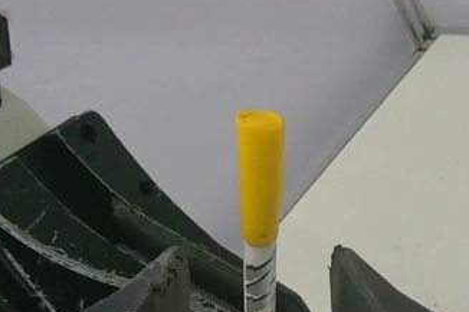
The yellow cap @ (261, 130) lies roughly 4 centimeters from the fingertips.
